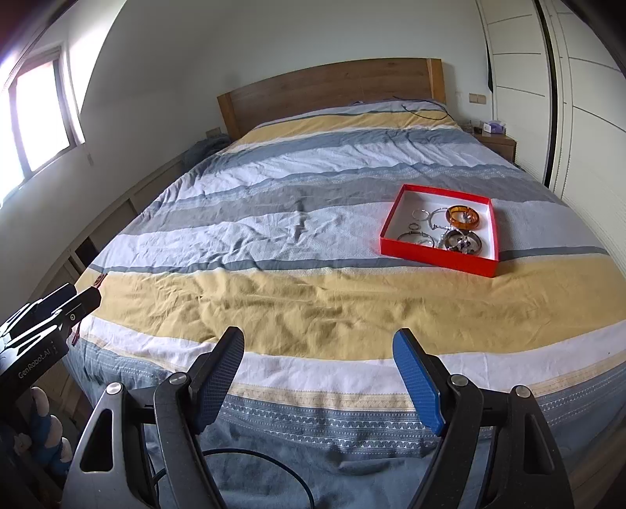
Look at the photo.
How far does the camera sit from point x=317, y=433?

about 219 mm

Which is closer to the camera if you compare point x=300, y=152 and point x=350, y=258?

point x=350, y=258

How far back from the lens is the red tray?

about 348 mm

